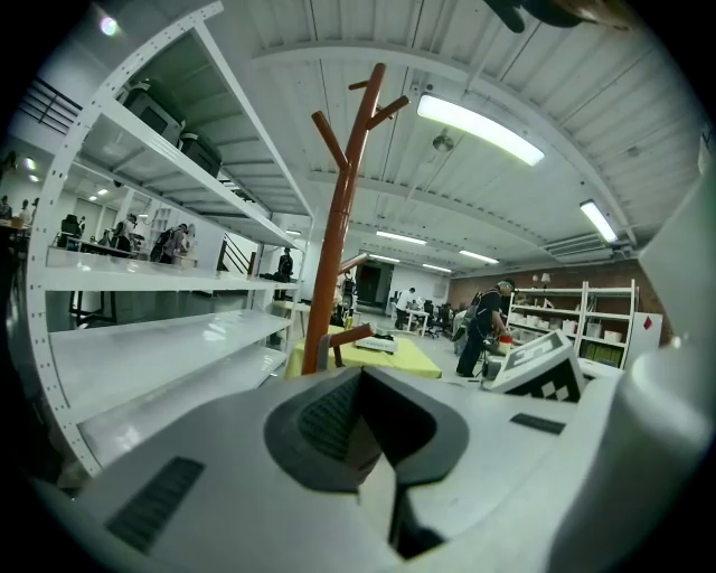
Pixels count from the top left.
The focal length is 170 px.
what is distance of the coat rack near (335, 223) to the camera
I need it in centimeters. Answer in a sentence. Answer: Along the camera's viewing axis, the coat rack near (335, 223) is 23.7 centimeters out.
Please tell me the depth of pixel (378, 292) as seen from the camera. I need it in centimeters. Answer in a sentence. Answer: Pixel (378, 292) appears at a camera distance of 450.4 centimeters.
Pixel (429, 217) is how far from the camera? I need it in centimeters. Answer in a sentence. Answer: Pixel (429, 217) is at a depth of 302.9 centimeters.
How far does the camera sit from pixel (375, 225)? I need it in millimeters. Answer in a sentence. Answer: Looking through the camera, pixel (375, 225) is about 3956 millimeters away.
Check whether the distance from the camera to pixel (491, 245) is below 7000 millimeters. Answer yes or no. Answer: Yes.
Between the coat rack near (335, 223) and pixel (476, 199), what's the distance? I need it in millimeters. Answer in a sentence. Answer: Between the coat rack near (335, 223) and pixel (476, 199), the distance is 2865 millimeters.
